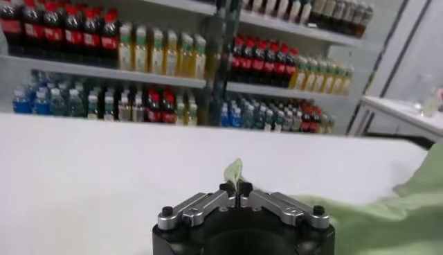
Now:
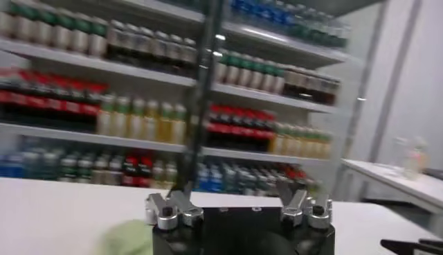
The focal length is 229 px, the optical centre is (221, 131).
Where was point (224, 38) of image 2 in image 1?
out of view
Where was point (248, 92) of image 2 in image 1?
[271, 22]
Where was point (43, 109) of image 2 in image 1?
[57, 41]
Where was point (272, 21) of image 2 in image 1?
out of view
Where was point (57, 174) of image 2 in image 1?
[83, 110]
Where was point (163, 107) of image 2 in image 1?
[183, 38]
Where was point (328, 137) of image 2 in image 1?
[348, 72]
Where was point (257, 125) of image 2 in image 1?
[279, 59]
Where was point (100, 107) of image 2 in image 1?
[117, 39]
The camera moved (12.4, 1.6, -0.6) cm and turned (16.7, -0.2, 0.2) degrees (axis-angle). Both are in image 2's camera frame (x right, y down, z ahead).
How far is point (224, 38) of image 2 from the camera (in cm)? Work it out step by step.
Same point in image 1: out of view, so can't triangulate
Depth: about 142.3 cm
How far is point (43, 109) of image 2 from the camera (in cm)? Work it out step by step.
Same point in image 1: (57, 41)
Lens distortion: small
With the camera's turn undone = (57, 41) rotated by (-16.7, 0.2, -0.2) degrees = (69, 113)
Disparity in x = 69 - 43 = 26 px
Pixels from centre = 69 - 221 = -152 px
Depth = (focal length * move right - pixels from centre * move ahead) / disparity = (229 * 12.4 - (-152) * (-0.6)) / 26 = (2839.6 - 91.2) / 26 = 2748.4 / 26 = 105.7 cm
